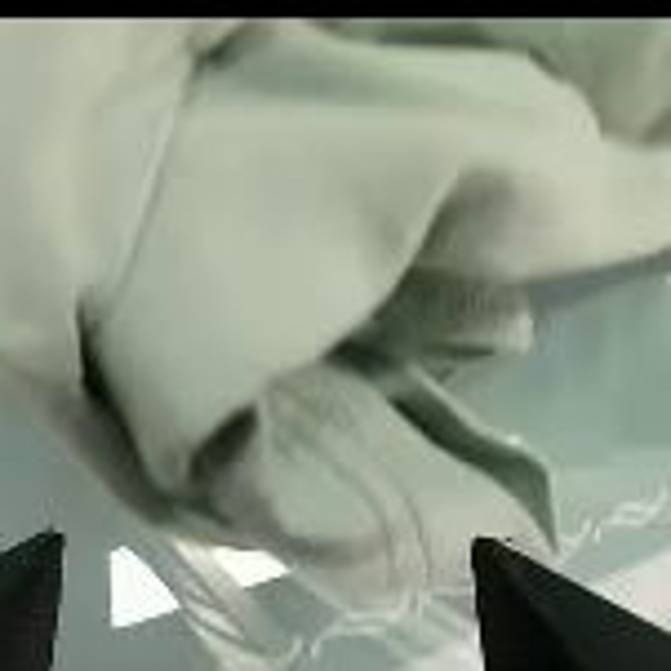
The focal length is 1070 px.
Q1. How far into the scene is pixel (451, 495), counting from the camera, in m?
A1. 0.285 m or so.

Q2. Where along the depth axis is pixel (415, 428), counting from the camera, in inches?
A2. Depth: 10.9 in.

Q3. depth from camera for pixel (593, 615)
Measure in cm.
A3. Looks like 9.9 cm.

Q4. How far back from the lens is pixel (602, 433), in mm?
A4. Its depth is about 323 mm.

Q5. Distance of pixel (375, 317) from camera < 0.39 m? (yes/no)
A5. yes

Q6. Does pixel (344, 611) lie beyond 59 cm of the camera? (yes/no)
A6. no

